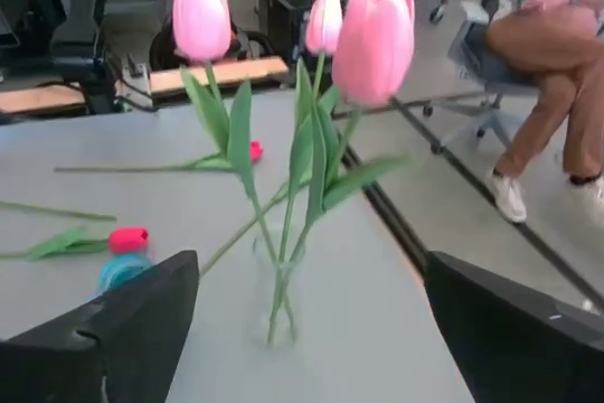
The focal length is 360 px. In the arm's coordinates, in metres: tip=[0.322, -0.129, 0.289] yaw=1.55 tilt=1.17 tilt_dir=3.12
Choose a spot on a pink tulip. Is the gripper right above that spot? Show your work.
Pink tulip: pixel (375, 44)
Where the gripper would land: below the image
Error right in the image ≈ 0.028 m
Error up in the image ≈ 0.085 m
Image right, in the arm's axes = (cos(yaw), sin(yaw)) = (cos(1.55), sin(1.55)) = (0.021, 1.000)
Image up, in the arm's axes = (-sin(yaw), cos(yaw)) = (-1.000, 0.021)
Move = error right × image right + error up × image up = 0.028 × (0.021, 1.000) + 0.085 × (-1.000, 0.021) = (-0.084, 0.030) m
New position = tip + move = (0.322, -0.129) + (-0.084, 0.030) = (0.238, -0.099) m
Distance to move = √((-0.084)² + 0.030²) = 0.089 m
Lined up (within 0.02 m)? 0.089 ≥ 0.02, so no
